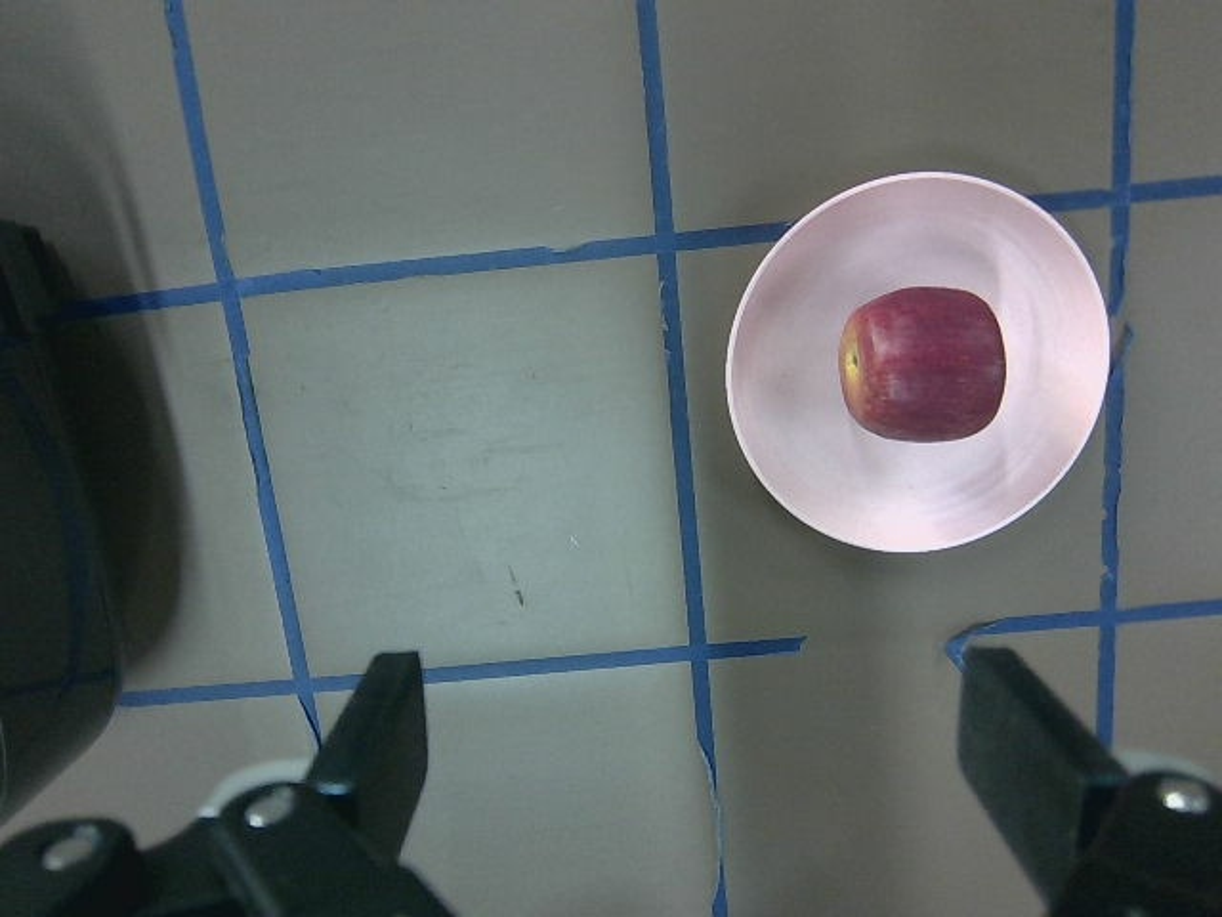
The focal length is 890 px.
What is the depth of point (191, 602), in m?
0.522
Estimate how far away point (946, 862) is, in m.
0.556
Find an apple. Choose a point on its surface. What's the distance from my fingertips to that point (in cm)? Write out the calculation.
Where the fingertips would meet: pixel (690, 672), depth: about 15.9 cm
Apple: pixel (925, 363), depth: about 40.7 cm
Forward = object depth - fingertip depth = 40.7 - 15.9 = 24.8 cm
Right of the fingertips: about 12.4 cm
Down from the fingertips: about -8.0 cm
Total distance = sqrt(forward^2 + right^2 + down^2) = sqrt(24.8^2 + 12.4^2 + (-8.0)^2) = 28.9 cm
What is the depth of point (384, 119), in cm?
45.9
